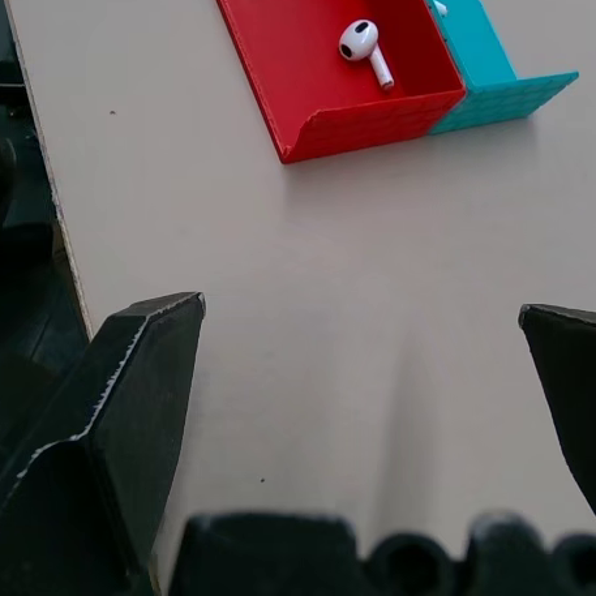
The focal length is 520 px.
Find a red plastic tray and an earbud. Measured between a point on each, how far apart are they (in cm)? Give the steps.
Red plastic tray: pixel (304, 80), depth ≈ 21.4 cm
Earbud: pixel (359, 41), depth ≈ 21.6 cm
Gap in the image plane ≈ 2.9 cm
Depth gap = 21.6 − 21.4 = 0.2 cm
Distance = √(gap in the image plane² + depth gap²) = √(2.9² + 0.2²) = 2.9 cm
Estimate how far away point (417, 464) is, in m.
0.180
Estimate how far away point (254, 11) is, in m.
0.216
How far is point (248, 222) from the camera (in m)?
0.186
